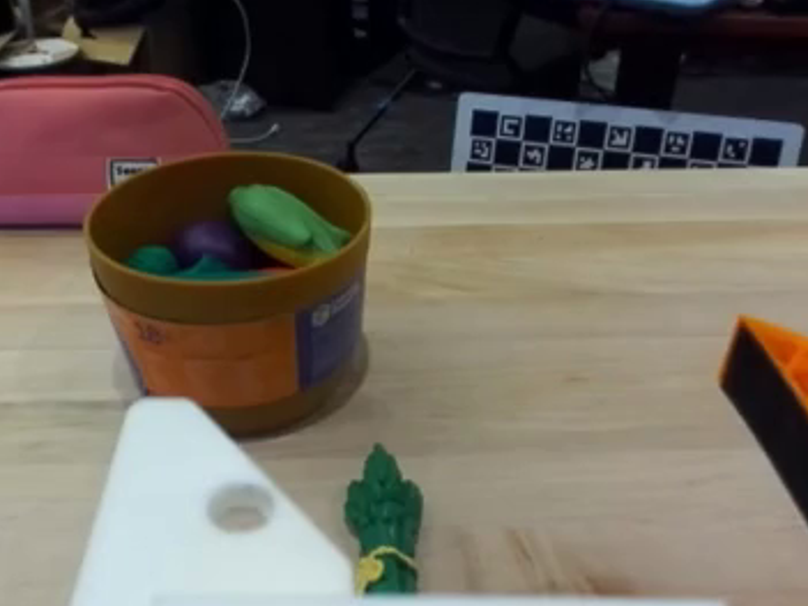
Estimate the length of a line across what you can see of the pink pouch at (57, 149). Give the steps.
True size: about 10.6 cm
Endpoints: (57, 74), (57, 226)
Apparent size = 226 - 74 = 152 px
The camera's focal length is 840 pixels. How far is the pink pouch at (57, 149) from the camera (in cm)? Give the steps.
Distance from the camera = focal length * true size / apparent size = 840 * 10.6 / 152 = 58.6 cm
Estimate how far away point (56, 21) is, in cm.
335.3
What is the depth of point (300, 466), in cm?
40.8
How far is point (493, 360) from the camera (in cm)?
47.5
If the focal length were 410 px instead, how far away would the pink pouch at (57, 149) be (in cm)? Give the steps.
Distance from the camera = focal length * true size / apparent size = 410 * 10.6 / 152 = 28.6 cm
